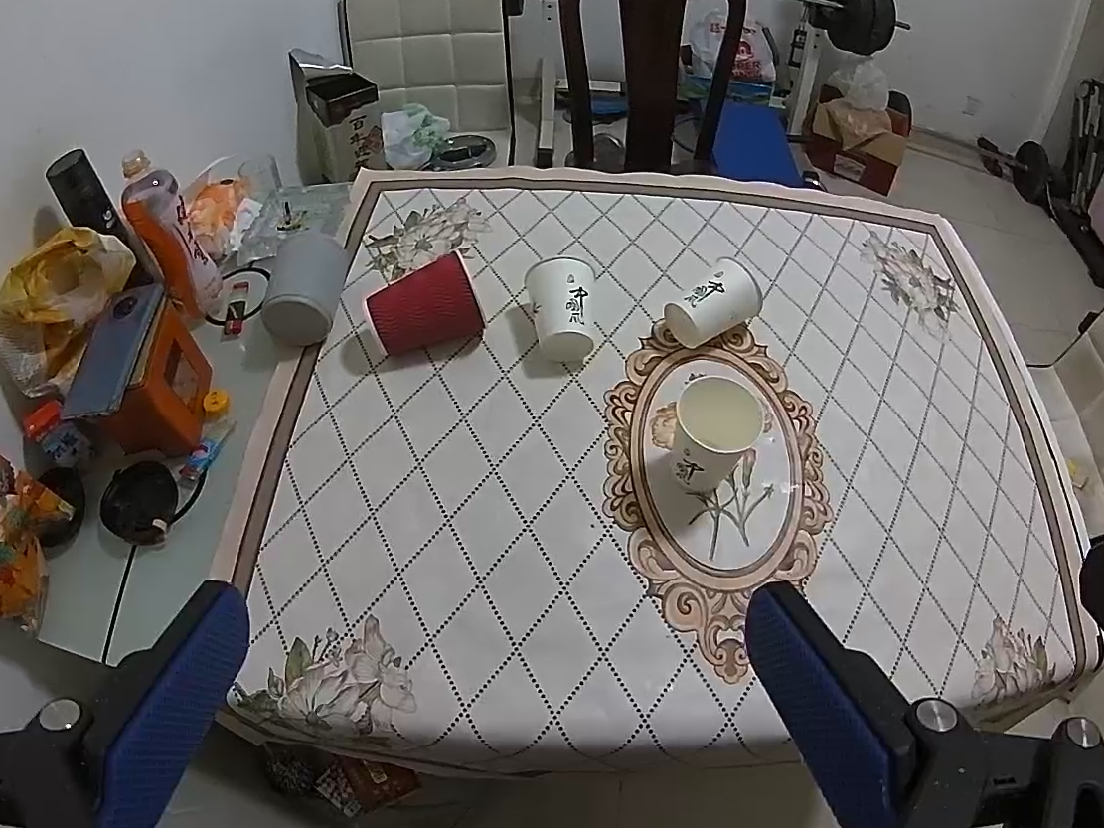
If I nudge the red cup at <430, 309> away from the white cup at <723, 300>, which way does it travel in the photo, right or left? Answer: Left
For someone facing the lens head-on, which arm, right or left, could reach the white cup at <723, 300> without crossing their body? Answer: Left
